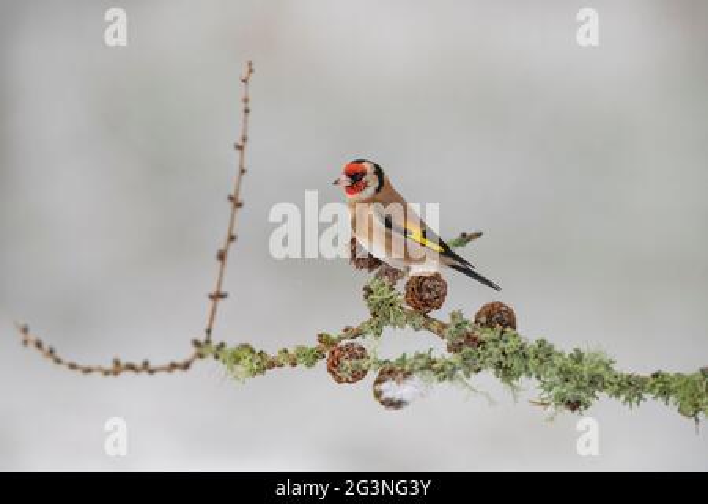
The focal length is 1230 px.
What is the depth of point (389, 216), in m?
0.786
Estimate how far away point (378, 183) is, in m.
0.799
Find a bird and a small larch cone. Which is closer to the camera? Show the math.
Bird: pixel (395, 226), depth ≈ 78.3 cm
Small larch cone: pixel (397, 388), depth ≈ 64.9 cm
Depths: 64.9 < 78.3
Answer: small larch cone
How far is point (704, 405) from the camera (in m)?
0.648
